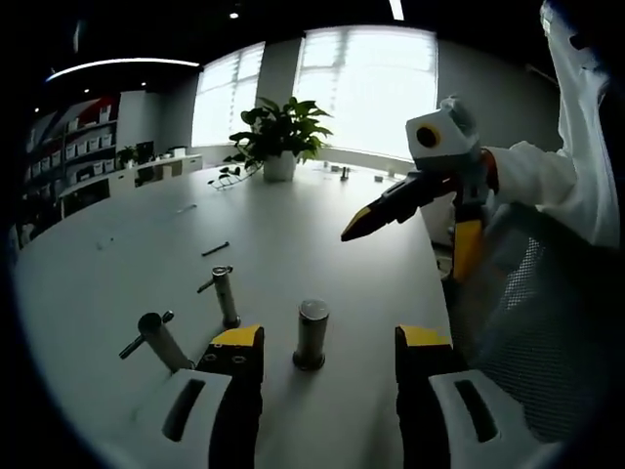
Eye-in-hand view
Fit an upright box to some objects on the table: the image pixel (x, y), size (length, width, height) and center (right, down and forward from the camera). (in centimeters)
1. metal cylinder pin: [313, 315], [2.3, 1.7, 6.5], [-0.3, 7.8, 13.5] cm

